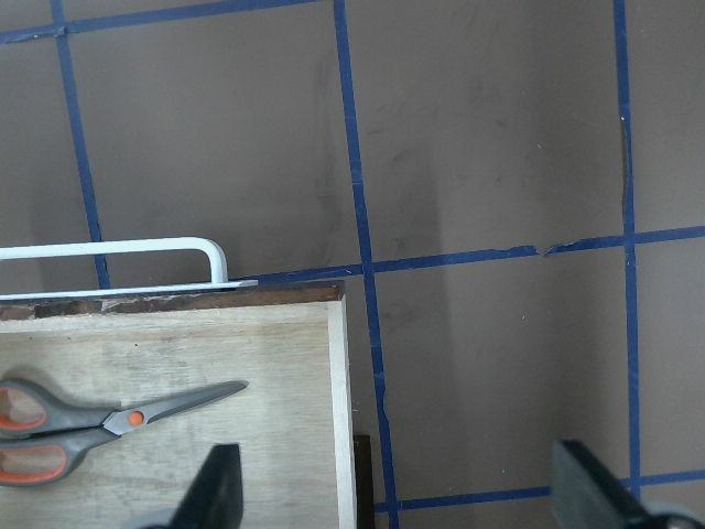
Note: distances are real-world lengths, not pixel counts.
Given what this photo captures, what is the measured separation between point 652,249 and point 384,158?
258mm

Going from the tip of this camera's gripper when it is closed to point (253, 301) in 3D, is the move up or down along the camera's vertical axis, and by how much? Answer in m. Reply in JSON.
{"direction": "up", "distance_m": 0.037}

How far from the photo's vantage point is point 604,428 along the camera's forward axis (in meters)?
0.488

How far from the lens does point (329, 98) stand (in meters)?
0.448

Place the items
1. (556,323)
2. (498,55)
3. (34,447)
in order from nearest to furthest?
(34,447) → (498,55) → (556,323)

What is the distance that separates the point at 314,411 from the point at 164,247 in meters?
0.152

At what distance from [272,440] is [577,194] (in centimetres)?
33.3

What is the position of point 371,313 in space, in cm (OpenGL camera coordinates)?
(1.2, -4.9, -47.5)

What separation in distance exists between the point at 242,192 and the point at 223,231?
0.041 m

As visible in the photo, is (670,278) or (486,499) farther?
(486,499)

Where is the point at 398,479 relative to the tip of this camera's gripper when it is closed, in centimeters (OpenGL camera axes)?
(2.8, -15.4, -33.9)

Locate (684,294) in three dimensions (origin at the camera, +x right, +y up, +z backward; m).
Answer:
(0.301, -0.031, -0.469)

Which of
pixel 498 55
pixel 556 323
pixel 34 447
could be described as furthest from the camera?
pixel 556 323

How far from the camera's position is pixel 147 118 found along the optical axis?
0.452 metres

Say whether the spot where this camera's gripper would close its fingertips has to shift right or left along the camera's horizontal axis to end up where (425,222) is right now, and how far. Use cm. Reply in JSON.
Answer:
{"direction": "right", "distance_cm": 5.0}

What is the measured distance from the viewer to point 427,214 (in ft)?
1.514

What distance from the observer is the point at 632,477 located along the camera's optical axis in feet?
1.624

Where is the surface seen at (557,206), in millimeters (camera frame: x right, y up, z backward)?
(180, 49, -459)

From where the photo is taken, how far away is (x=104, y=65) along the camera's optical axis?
1.463ft

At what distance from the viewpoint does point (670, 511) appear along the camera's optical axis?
1.641ft

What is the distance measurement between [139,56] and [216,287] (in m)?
0.254

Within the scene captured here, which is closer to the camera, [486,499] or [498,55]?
[498,55]

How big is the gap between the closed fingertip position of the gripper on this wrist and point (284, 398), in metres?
0.215

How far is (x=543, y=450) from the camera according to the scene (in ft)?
1.614

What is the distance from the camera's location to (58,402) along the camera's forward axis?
14.24 inches

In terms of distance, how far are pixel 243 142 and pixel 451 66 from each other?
194mm

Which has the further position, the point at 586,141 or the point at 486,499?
the point at 486,499
